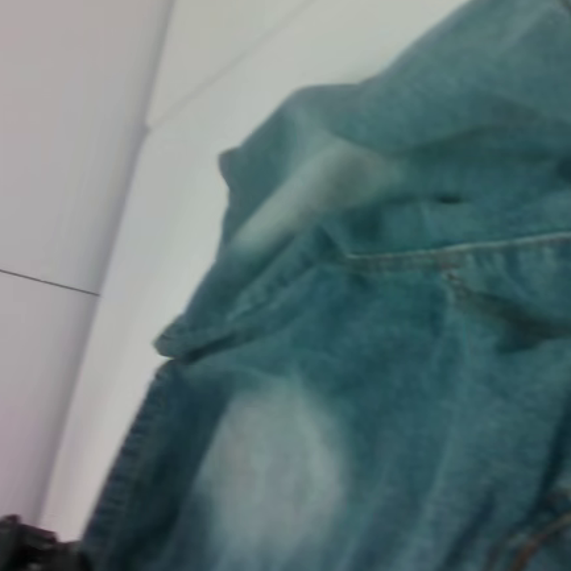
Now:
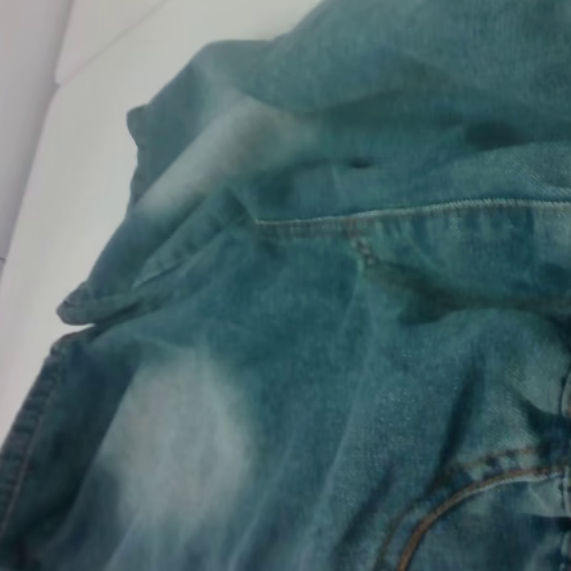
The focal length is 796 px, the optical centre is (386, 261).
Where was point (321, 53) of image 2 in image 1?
[411, 95]
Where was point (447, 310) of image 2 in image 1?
[542, 338]
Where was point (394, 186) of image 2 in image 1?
[485, 219]
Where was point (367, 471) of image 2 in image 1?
[467, 495]
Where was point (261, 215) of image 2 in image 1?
[353, 250]
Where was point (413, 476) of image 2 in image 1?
[514, 501]
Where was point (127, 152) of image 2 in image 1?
[216, 193]
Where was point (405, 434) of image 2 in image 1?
[504, 459]
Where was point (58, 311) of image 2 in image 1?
[154, 344]
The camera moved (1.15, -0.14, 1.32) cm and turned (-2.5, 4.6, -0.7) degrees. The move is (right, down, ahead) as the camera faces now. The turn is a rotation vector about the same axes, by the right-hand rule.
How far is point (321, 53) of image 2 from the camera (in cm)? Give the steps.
Same point in image 1: (411, 95)
Lens distortion: small
Corrected for the turn = (411, 95) rotated by (2.5, -4.6, 0.7) degrees = (349, 58)
Parallax in x = 349 - 321 = 28 px
Pixels from centre = 349 - 386 = -37 px
Depth = (focal length · move right - pixels from centre · move ahead) / parallax = (796 · 1.15 - (-37) · 1.32) / 28 = (915.4 - (-48.84)) / 28 = 964.24 / 28 = 34.4 cm
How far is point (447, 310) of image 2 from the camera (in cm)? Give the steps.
Same point in image 1: (542, 338)
Lens distortion: small
Corrected for the turn = (542, 338) rotated by (2.5, -4.6, 0.7) degrees = (475, 304)
Parallax in x = 475 - 447 = 28 px
Pixels from centre = 475 - 386 = 89 px
Depth = (focal length · move right - pixels from centre · move ahead) / parallax = (796 · 1.15 - 89 · 1.32) / 28 = (915.4 - 117.48) / 28 = 797.92 / 28 = 28.5 cm
